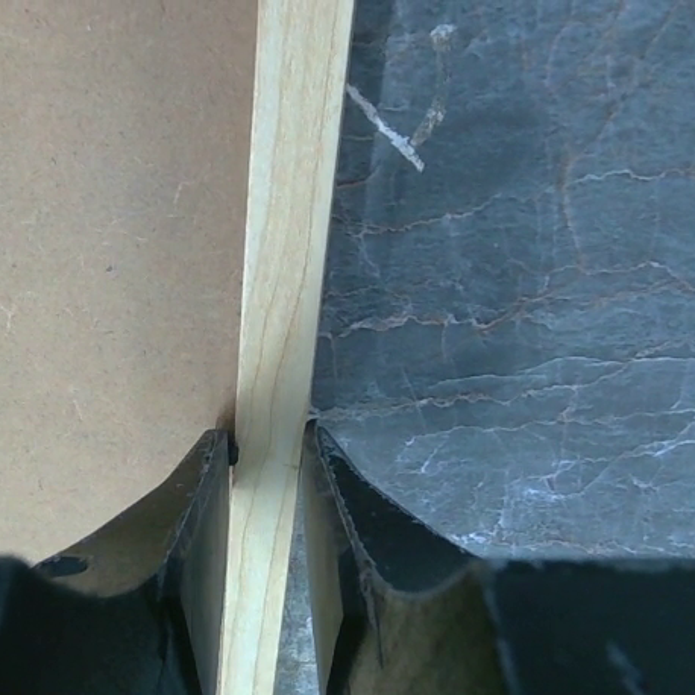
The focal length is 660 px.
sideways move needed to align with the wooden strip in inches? right by 0.1
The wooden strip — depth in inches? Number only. 5.2
